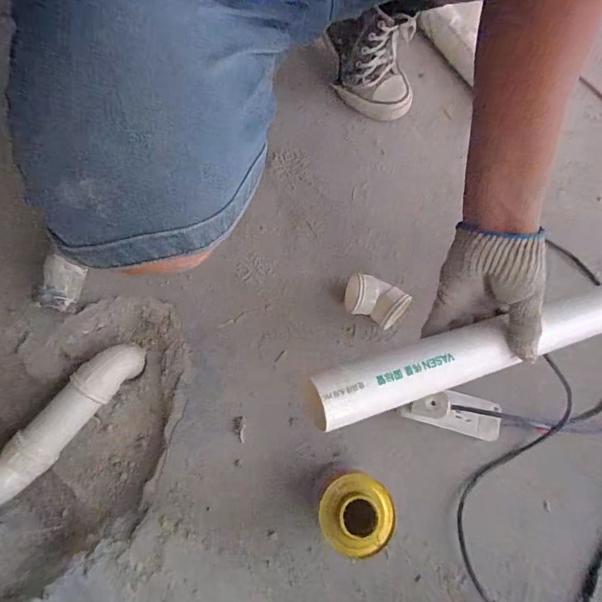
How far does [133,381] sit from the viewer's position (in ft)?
1.795

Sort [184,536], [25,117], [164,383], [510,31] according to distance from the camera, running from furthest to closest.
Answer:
[164,383] → [184,536] → [510,31] → [25,117]

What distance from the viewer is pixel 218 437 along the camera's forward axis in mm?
513

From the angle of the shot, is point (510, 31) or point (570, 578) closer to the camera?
point (510, 31)

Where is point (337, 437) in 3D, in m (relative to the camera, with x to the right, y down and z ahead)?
(0.049, 0.183, 0.530)

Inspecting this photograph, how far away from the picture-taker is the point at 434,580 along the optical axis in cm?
47.9

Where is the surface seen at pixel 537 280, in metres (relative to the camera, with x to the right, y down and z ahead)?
(0.201, -0.018, 0.335)

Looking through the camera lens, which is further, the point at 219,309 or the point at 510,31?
the point at 219,309

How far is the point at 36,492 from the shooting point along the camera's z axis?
50.4cm

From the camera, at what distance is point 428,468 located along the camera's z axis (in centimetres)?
51.1

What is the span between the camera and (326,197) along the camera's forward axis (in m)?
0.618

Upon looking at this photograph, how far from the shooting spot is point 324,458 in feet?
1.677

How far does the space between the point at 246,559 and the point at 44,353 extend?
1.220 ft

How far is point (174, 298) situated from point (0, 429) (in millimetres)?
291

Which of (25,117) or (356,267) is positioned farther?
(356,267)

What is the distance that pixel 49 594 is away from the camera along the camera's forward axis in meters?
0.365

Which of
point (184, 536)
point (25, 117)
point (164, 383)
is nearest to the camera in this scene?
point (25, 117)

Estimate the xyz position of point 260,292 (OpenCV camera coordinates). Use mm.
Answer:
(-58, -13, 567)

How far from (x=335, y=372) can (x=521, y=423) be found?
327mm

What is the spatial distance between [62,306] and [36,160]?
35.6cm

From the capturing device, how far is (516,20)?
0.305 m

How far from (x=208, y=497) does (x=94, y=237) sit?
1.313 ft

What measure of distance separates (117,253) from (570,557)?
61.4 centimetres
